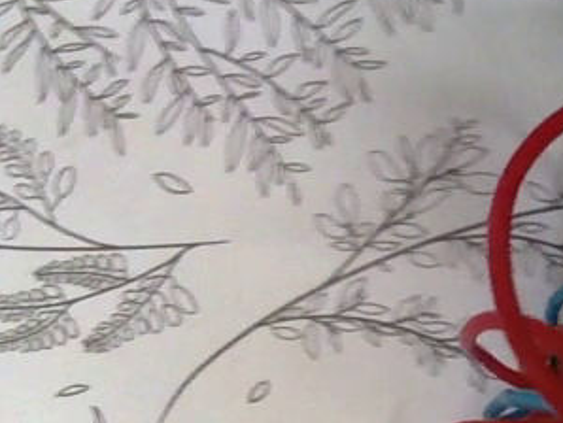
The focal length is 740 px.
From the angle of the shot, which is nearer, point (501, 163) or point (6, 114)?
point (501, 163)

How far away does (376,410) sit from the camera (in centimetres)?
10.6

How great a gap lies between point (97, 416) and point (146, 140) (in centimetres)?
4.3

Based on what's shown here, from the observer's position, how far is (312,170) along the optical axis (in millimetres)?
109

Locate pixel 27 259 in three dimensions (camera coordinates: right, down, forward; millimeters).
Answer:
(-39, 8, 122)

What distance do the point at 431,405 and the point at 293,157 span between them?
0.04 metres

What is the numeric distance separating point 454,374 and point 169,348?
44 mm

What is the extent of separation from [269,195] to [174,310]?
0.075ft

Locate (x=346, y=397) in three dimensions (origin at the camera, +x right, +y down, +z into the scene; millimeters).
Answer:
(10, 28, 108)

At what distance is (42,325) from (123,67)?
4.2cm

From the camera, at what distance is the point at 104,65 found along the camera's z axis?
0.12 meters

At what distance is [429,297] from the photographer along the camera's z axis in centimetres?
10.4

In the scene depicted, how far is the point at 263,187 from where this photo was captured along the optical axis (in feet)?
0.36

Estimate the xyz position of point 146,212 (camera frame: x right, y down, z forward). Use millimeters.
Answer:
(-20, 0, 117)

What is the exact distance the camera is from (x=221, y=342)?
0.11 meters

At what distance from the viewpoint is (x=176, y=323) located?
115 millimetres

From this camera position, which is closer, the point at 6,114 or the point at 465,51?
the point at 465,51

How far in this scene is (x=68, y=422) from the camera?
121 millimetres

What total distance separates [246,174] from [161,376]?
3.4 cm

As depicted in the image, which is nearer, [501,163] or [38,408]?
[501,163]

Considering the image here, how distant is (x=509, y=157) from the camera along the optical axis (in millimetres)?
101
